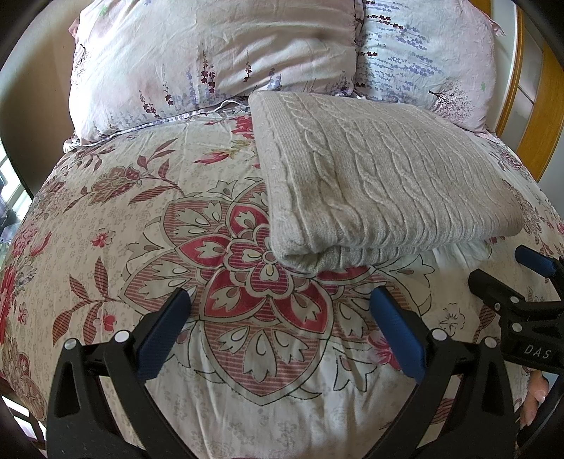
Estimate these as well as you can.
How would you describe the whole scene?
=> A bed is covered with a cream spread patterned with red and brown flowers and leaves, and pale floral pillows sit at the far end. A folded beige cable-knit item rests on the spread. Black gripper fingers reach in from the bottom edge, and part of a black mechanical device and someone's fingertips are visible at the right.
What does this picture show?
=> A folded beige cable-knit item lies on a bed with a floral cover, with black gripper fingers in the foreground.
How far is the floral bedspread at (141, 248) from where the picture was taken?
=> About 5.4 inches.
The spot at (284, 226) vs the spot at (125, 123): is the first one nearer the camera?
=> Yes.
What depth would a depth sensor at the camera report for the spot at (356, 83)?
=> Roughly 12.4 inches.
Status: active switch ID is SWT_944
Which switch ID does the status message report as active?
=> The active switch ID is SWT_944.
